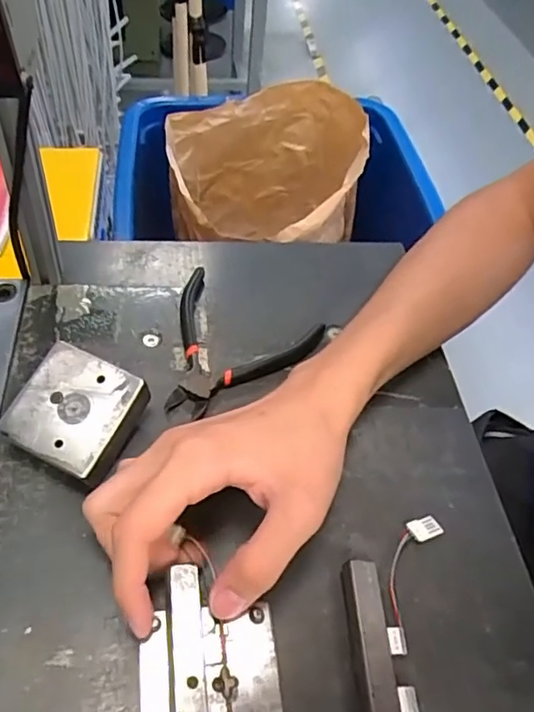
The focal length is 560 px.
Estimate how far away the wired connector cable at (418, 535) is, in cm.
29.6
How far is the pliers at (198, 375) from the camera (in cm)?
38.3
